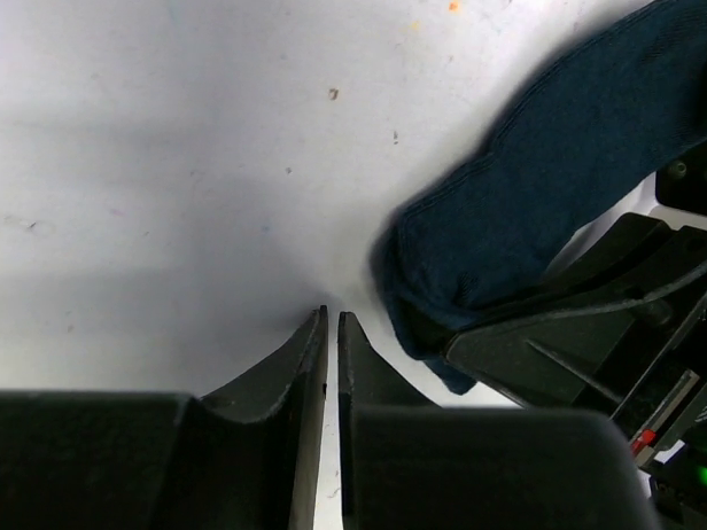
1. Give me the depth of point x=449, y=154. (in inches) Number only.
5.9
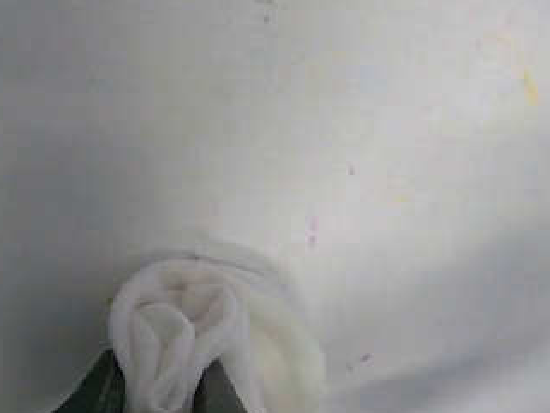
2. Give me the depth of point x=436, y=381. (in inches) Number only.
9.7
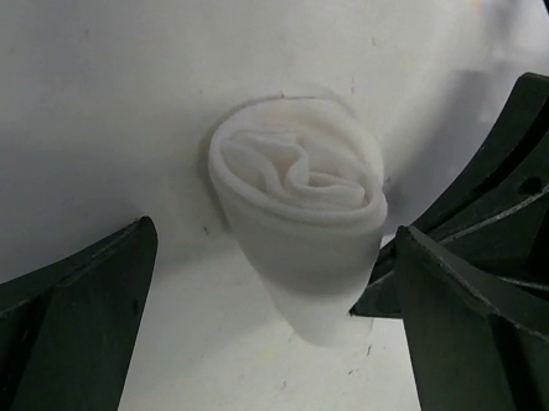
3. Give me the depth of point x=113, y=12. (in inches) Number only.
4.9
